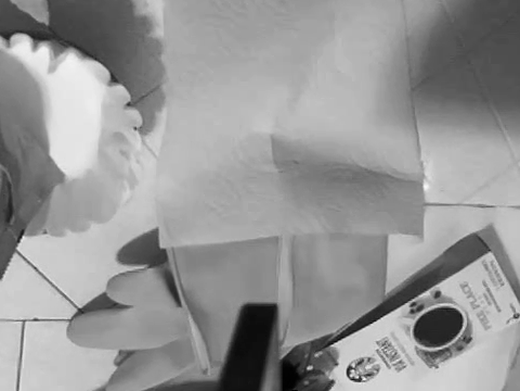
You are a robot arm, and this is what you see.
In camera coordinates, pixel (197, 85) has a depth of 495 millimetres.
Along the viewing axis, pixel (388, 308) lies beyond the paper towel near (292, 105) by 81 millimetres.
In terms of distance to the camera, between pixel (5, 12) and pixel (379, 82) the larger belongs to pixel (379, 82).
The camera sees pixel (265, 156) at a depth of 535 millimetres.
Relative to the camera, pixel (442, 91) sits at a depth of 567 millimetres.
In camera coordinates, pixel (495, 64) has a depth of 572 millimetres.
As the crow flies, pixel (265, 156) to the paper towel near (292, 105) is 38 millimetres.
